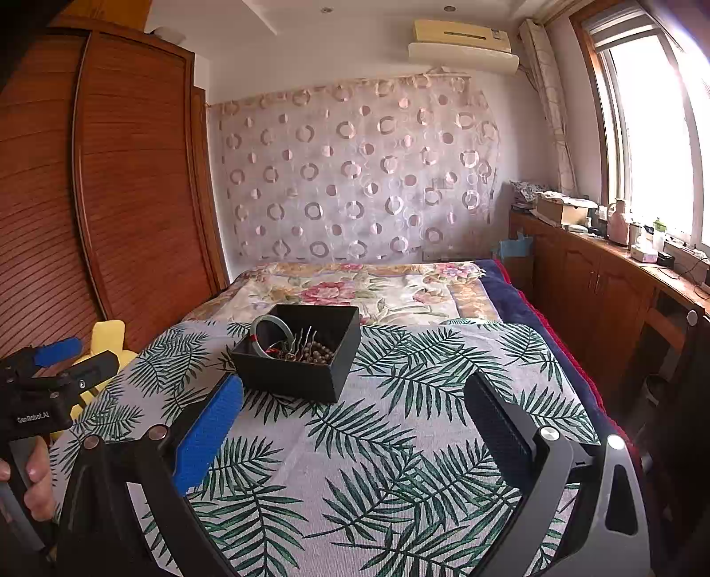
In the actual world, pixel x=357, y=100 is how far from pixel x=528, y=139? Round it.
They're about 1.4 m apart.

In the actual world, pixel x=277, y=174 is how far from pixel x=412, y=247? Round it.
They're about 1.3 m apart.

In the actual world, pixel x=446, y=242 is how far from pixel x=121, y=324? Round it.
They're about 2.1 m apart.

What's the camera's distance to pixel x=121, y=324? Round it.
0.5 m from the camera.

Depth estimate for pixel x=528, y=139, please. Round it.
Depth: 1.6 m.

Range to pixel x=446, y=242? Round it.
About 2.1 m from the camera.

Camera-to-pixel x=277, y=174 range? Round it.
The camera is 2.0 m from pixel x=277, y=174.

